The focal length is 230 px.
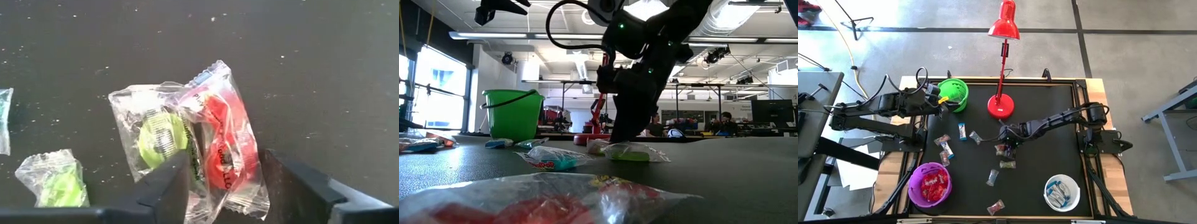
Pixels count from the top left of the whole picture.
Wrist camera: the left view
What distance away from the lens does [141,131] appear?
0.351ft

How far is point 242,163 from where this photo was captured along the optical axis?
0.097 meters

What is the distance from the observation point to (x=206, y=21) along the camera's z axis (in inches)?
4.90

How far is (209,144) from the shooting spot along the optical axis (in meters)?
0.098

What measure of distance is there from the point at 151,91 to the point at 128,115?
0.016m

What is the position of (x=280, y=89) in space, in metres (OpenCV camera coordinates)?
(0.039, -0.011, 0.111)

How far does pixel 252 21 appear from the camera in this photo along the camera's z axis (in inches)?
4.69

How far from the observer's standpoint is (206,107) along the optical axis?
0.097 m

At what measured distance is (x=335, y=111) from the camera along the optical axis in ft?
0.344

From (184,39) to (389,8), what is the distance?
3.92 inches

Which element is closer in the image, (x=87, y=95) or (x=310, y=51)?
(x=310, y=51)

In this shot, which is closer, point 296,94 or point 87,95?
point 296,94

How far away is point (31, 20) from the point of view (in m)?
0.150

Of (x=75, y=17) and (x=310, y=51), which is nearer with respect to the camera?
(x=310, y=51)

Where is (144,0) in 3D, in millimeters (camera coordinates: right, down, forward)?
(-31, -63, 134)

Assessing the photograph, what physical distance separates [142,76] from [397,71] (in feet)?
0.404

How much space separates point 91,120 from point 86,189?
0.037 metres
